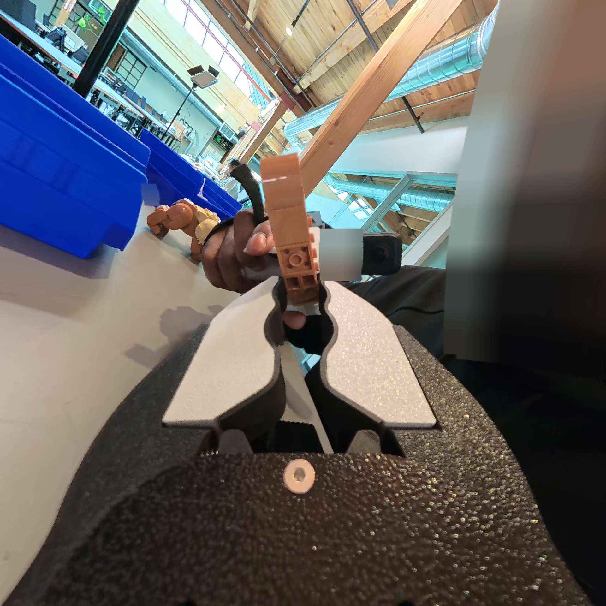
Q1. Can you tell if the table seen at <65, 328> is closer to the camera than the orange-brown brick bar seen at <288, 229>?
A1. No

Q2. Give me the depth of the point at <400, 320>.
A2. 364mm

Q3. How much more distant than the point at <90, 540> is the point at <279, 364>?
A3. 36mm

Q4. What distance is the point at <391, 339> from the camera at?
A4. 87mm

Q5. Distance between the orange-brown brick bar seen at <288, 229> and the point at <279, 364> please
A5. 57mm

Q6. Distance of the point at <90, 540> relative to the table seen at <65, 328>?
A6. 182mm

